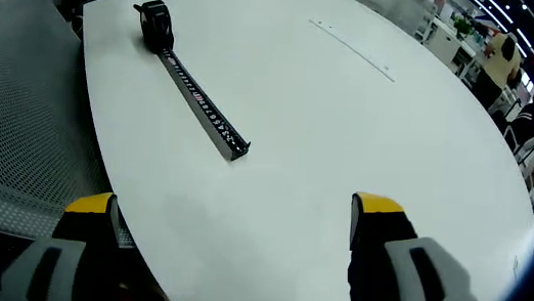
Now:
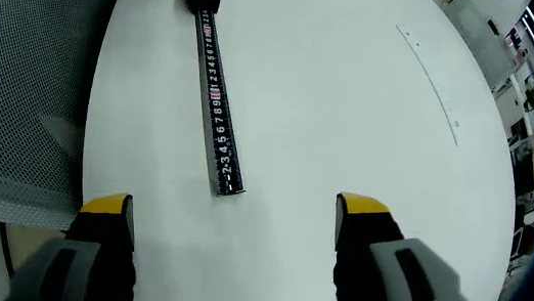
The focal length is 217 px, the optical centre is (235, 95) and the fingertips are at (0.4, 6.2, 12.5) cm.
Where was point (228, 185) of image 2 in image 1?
[236, 148]
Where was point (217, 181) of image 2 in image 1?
[227, 150]
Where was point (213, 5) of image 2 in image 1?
[169, 44]
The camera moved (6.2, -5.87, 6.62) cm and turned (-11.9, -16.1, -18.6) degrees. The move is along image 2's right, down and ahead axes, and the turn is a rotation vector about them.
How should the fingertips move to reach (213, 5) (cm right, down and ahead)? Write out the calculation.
Same point in image 1: (169, 44)
Lens distortion: small
Without the rotation = (169, 44) rotated by (11.9, 16.1, 18.6) degrees = (256, -13)
Disparity in x = 256 - 213 = 43 px
Pixels from centre = 256 - 235 = 21 px
Depth = (focal length * move right - pixels from centre * move ahead) / disparity = (217 * 6.2 - 21 * 6.62) / 43 = (1345.4 - 139.02) / 43 = 1206.38 / 43 = 28.1 cm
Right of the camera ~ -3.1 cm
Down from the camera ~ -12.5 cm
From the fingertips = (right, down, depth) - fingertips = (-3.1, -12.5, 28.1) - (0.4, 6.2, 12.5) = (-3.5, -18.7, 15.6) cm
Between the fingers? no
